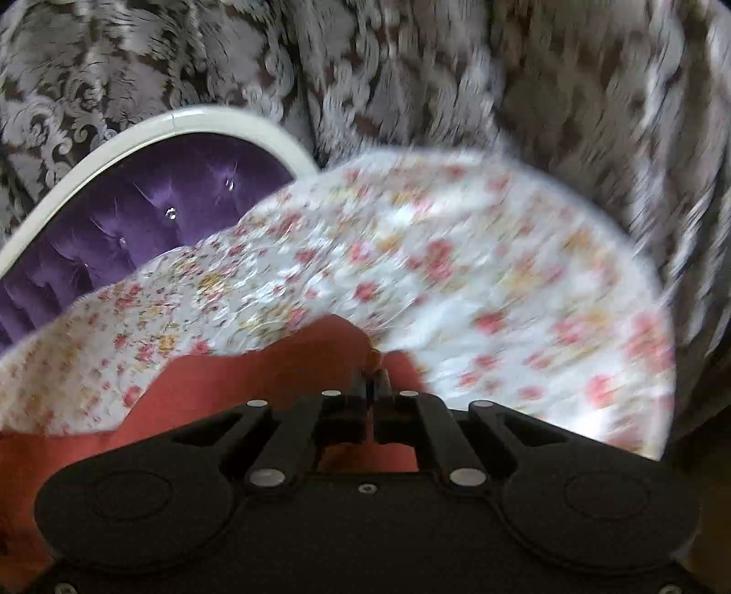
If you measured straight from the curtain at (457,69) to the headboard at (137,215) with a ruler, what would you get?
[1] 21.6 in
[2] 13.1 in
1
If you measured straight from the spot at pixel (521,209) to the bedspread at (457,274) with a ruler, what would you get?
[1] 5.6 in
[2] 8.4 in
1
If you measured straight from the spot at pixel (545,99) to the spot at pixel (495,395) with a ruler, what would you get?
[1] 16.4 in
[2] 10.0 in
1
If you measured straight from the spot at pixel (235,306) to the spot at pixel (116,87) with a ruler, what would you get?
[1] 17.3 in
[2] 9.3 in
1
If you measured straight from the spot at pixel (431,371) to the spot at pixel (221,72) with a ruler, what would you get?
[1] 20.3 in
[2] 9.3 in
1
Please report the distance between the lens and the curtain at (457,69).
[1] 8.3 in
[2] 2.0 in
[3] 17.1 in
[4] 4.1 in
3
